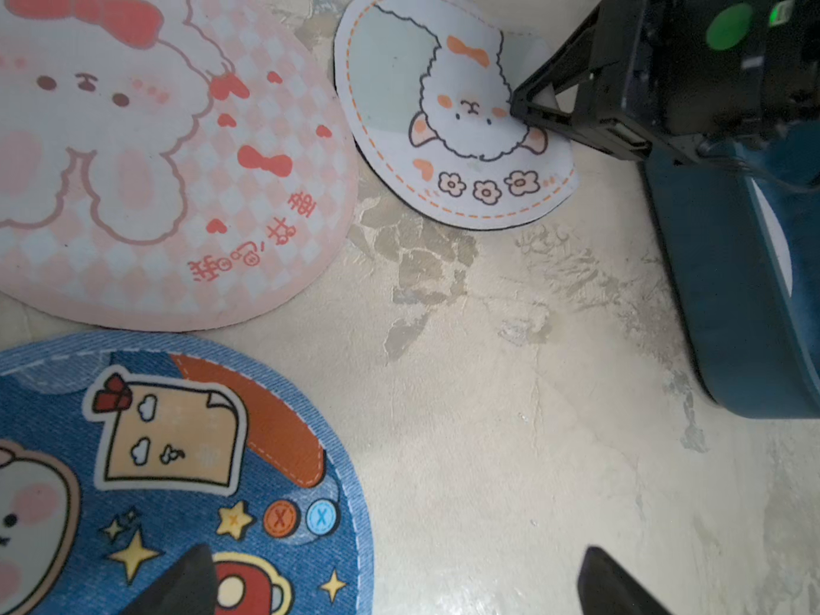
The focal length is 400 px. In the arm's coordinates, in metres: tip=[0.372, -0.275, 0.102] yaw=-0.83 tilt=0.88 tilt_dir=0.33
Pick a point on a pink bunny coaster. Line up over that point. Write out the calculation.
Pink bunny coaster: pixel (104, 152)
Where the gripper would land: (324, 532)
Offset right in the image ≈ -0.099 m
Offset up in the image ≈ 0.136 m
Image right, in the arm's axes = (cos(yaw), sin(yaw)) = (cos(-0.83), sin(-0.83)) = (0.675, -0.738)
Image up, in the arm's axes = (-sin(yaw), cos(yaw)) = (0.738, 0.675)
Move = offset right · image right + offset up · image up = -0.099 · (0.675, -0.738) + 0.136 · (0.738, 0.675) = (0.034, 0.165) m
Target = tip + move = (0.372, -0.275) + (0.034, 0.165) = (0.406, -0.110) m
Distance to move = √(0.034² + 0.165²) = 0.168 m
Lined up to begin with (within 0.02 m)? 0.168 ≥ 0.02, so no
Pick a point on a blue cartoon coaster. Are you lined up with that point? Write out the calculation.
Blue cartoon coaster: pixel (42, 489)
Where the gripper would land: (324, 532)
Offset right in the image ≈ -0.095 m
Offset up in the image ≈ 0.016 m
Image right, in the arm's axes = (cos(yaw), sin(yaw)) = (cos(-0.83), sin(-0.83)) = (0.675, -0.738)
Image up, in the arm's axes = (-sin(yaw), cos(yaw)) = (0.738, 0.675)
Move = offset right · image right + offset up · image up = -0.095 · (0.675, -0.738) + 0.016 · (0.738, 0.675) = (-0.052, 0.081) m
Target = tip + move = (0.372, -0.275) + (-0.052, 0.081) = (0.320, -0.194) m
Distance to move = √((-0.052)² + 0.081²) = 0.096 m
Lined up (within 0.02 m)? 0.096 ≥ 0.02, so no
